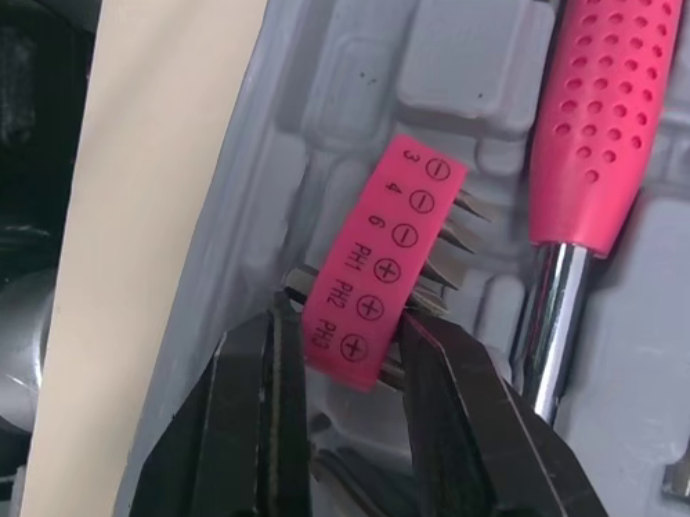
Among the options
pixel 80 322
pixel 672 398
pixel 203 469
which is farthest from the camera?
pixel 80 322

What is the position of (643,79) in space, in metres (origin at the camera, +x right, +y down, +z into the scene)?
(0.057, -0.035, 0.109)

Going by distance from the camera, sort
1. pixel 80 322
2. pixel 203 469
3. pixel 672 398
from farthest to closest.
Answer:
1. pixel 80 322
2. pixel 672 398
3. pixel 203 469

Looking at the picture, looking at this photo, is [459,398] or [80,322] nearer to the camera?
[459,398]

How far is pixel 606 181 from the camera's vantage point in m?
0.106

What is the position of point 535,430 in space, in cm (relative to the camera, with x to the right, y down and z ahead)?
(2.3, 2.1, 6.7)

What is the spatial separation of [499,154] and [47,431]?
0.404 ft

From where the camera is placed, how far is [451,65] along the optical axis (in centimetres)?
11.2

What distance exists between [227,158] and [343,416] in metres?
0.058

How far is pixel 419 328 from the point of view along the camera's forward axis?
0.089m

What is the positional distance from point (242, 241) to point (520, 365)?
0.200 ft

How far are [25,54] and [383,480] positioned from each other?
26.9 centimetres

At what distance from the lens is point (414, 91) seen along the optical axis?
11.2cm

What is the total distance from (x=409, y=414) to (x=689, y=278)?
60 mm

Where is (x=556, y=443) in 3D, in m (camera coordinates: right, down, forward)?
(0.025, 0.022, 0.067)

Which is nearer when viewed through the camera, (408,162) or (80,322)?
(408,162)

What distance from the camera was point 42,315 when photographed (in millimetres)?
245

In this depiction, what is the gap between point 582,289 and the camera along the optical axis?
0.356 ft

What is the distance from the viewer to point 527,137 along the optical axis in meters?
0.117

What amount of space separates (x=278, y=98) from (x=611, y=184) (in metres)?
0.068

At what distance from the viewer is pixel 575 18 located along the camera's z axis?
11.4 cm

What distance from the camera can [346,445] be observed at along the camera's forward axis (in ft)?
0.357

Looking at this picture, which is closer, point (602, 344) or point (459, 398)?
point (459, 398)
